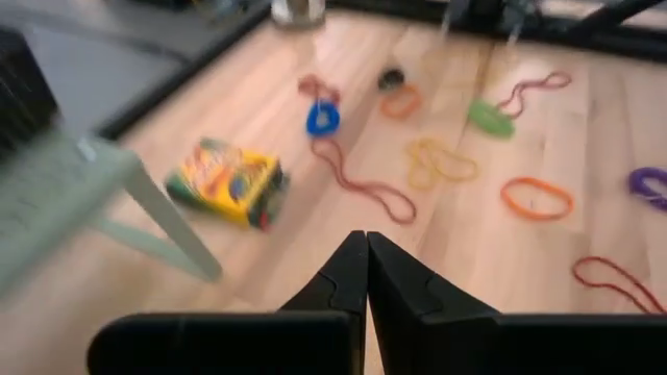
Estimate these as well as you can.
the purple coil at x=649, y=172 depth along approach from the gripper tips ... 24.2 cm
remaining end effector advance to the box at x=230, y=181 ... 22.1 cm
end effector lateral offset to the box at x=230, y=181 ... 11.6 cm to the left
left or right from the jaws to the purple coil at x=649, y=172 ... Right
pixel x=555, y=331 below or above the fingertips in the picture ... Below
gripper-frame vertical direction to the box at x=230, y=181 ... Down
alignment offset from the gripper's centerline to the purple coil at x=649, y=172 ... 31.9 cm to the right, then 4.7 cm down
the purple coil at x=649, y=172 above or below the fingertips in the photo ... Above
